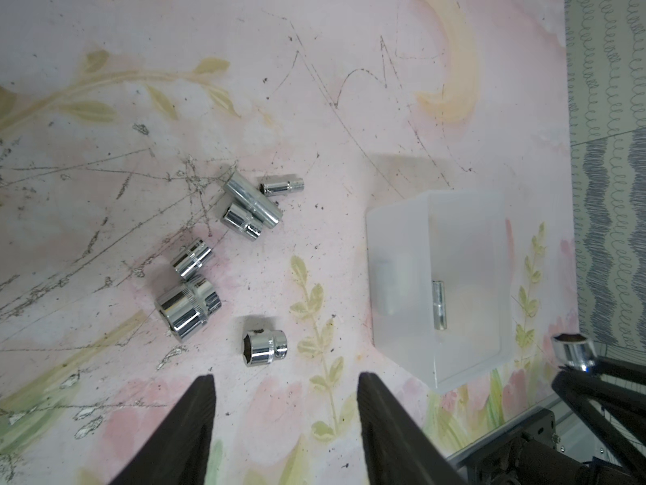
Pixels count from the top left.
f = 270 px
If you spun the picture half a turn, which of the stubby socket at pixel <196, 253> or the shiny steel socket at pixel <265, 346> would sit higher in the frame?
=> The shiny steel socket.
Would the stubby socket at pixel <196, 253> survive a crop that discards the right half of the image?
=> Yes.
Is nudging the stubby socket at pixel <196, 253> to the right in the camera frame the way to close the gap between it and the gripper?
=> Yes.
